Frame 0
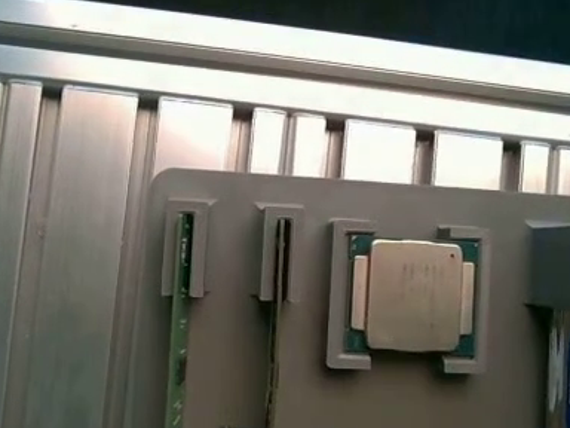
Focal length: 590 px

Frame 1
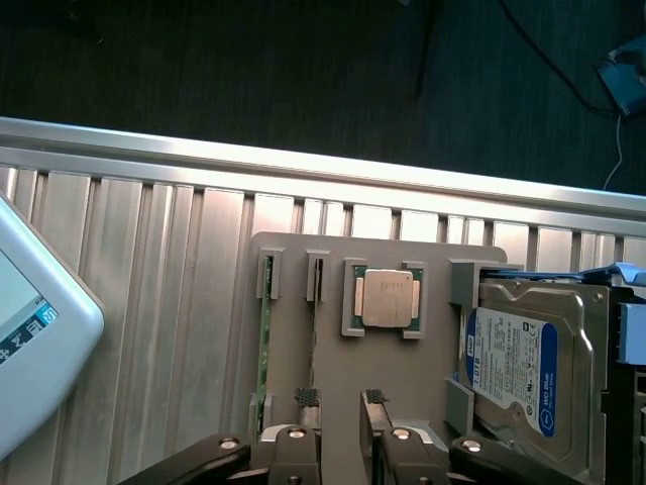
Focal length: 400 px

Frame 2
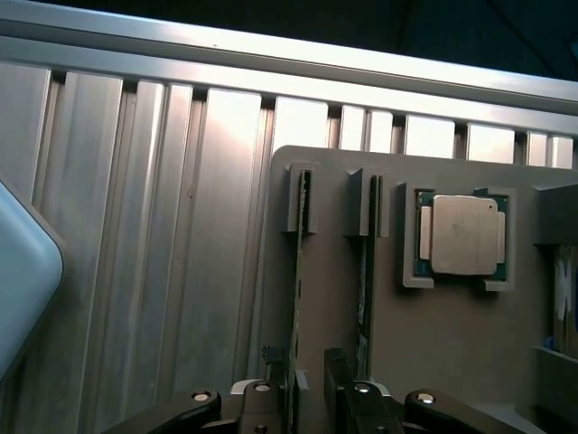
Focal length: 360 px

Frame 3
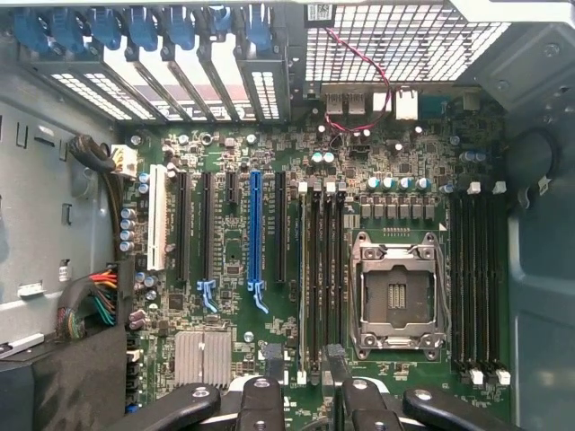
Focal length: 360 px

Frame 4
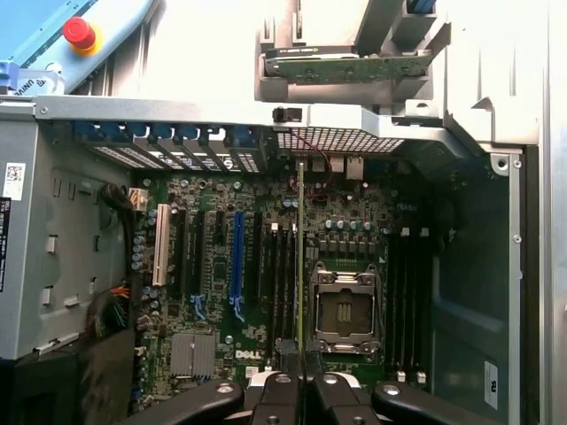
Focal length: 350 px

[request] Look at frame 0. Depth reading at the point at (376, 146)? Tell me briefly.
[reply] The point at (376, 146) has a depth from the camera of 25.6 cm.
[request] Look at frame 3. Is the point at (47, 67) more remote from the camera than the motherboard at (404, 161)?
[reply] no
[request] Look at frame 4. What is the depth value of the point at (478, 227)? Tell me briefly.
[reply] The camera sees the point at (478, 227) at a depth of 28.2 cm.
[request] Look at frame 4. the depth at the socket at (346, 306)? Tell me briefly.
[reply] The depth of the socket at (346, 306) is 36.8 cm.
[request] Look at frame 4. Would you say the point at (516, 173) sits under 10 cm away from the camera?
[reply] no
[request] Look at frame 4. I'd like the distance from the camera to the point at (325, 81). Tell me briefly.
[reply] The point at (325, 81) appears at a camera distance of 37.5 cm.
